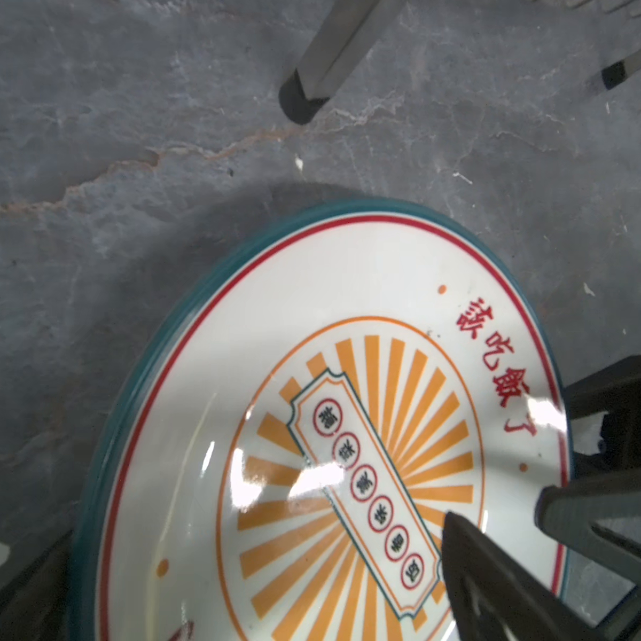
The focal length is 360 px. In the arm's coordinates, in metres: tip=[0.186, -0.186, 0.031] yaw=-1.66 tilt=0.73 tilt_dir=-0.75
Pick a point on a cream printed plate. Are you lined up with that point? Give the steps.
Cream printed plate: at (341, 397)
Spot straight below the gripper: (247, 509)
Gap right in the picture ≈ 0.038 m
Gap up in the picture ≈ 0.029 m
Picture right, in the arm's axes = (cos(yaw), sin(yaw)) = (cos(-1.66), sin(-1.66)) = (-0.089, -0.996)
Picture up, in the arm's axes = (-sin(yaw), cos(yaw)) = (0.996, -0.089)
Move = gap right × picture right + gap up × picture up = 0.038 × (-0.089, -0.996) + 0.029 × (0.996, -0.089) = (0.026, -0.040) m
New position = tip + move = (0.186, -0.186) + (0.026, -0.040) = (0.212, -0.226) m
Distance to move = √(0.026² + (-0.040)²) = 0.048 m
Lined up (within 0.02 m)? 0.048 ≥ 0.02, so no
